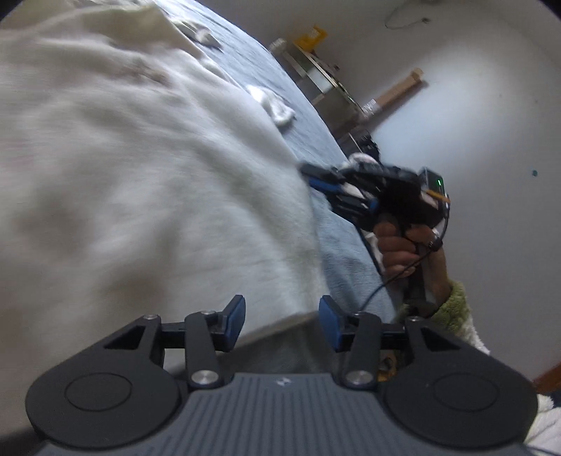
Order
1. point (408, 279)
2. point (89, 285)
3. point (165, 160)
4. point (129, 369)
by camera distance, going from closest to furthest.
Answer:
point (129, 369) < point (89, 285) < point (165, 160) < point (408, 279)

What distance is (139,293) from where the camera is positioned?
5.32 inches

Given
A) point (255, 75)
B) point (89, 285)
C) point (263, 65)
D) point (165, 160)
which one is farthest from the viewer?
point (263, 65)

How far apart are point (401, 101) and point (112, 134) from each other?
7.224ft

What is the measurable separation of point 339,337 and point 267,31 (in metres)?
2.411

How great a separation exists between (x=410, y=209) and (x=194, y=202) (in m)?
0.256

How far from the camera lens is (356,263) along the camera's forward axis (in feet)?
1.364

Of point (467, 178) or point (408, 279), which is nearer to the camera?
point (408, 279)

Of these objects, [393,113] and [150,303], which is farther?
[393,113]

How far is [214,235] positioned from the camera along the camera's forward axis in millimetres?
201

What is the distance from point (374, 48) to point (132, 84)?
2551 millimetres

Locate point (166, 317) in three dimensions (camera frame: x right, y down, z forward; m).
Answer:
(-0.071, 0.046, 0.141)

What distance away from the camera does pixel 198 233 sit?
0.629 feet

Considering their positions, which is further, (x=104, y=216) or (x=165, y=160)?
(x=165, y=160)

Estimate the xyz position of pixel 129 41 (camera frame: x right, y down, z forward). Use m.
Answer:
(-0.227, -0.292, 0.246)

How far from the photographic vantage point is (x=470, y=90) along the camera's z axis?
1404 millimetres

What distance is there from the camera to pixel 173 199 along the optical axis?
0.187 m

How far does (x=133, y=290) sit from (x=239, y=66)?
2.212 ft

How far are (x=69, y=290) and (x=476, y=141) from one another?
215.7 cm

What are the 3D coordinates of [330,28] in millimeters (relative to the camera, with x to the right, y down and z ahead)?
(429, -1949, 1782)

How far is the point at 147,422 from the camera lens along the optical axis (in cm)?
4.4

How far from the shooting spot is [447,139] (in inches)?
61.46

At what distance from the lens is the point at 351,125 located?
1927 mm
